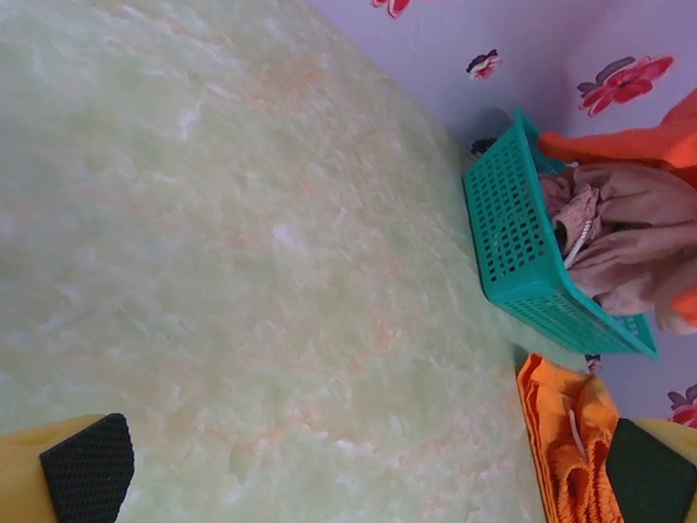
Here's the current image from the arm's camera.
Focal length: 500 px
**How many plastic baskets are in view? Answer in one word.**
One

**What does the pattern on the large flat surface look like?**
It has a marbled pattern in pale green with cream and peach tones.

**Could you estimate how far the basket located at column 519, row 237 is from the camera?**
54.2 cm

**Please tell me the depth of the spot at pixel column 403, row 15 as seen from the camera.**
54.3 cm

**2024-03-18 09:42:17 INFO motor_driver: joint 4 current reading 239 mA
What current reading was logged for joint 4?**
239 mA

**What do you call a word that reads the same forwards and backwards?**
A palindrome

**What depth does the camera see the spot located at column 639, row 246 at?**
49.2 cm

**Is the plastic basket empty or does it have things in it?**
The basket is full of fabric items.

